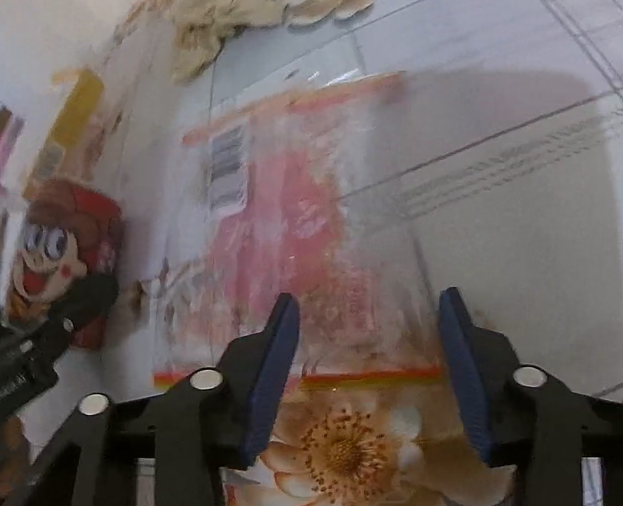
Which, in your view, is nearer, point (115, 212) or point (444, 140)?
point (444, 140)

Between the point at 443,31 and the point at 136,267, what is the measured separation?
202mm

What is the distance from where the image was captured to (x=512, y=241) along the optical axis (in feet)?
0.38

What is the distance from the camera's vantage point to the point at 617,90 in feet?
0.35

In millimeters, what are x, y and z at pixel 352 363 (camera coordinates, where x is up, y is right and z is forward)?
(-38, 13, 132)

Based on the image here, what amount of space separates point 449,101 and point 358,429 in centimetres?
12.7

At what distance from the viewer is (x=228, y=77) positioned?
228 millimetres

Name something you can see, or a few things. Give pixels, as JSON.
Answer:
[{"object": "clear plastic snack bag", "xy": [289, 223]}]

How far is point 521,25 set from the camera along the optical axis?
0.449 ft

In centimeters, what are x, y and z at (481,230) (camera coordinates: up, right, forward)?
(0.7, 5.5, 12.3)

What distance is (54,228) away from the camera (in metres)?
0.19

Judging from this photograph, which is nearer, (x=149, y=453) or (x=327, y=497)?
(x=149, y=453)

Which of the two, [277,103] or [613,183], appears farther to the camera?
[277,103]

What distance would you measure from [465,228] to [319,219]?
0.06 meters

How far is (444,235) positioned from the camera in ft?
0.42

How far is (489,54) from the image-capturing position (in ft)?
0.46

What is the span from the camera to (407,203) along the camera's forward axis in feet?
0.46

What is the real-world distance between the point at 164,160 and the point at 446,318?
19.4cm
